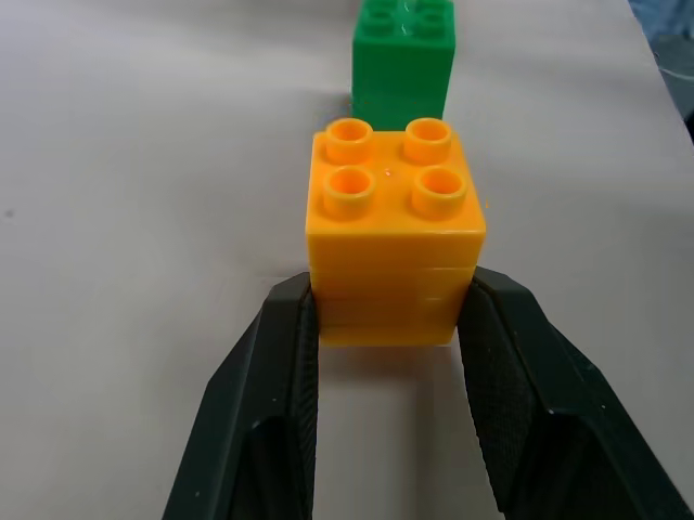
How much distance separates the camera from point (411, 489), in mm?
Point (411, 489) sits about 86 millimetres away.

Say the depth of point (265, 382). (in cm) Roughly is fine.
Roughly 6 centimetres.

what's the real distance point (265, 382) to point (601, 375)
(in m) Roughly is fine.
Close to 0.05 metres.

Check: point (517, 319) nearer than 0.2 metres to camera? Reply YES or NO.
YES

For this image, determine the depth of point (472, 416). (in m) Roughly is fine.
It's roughly 0.09 metres from the lens.

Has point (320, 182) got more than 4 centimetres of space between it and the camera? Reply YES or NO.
YES

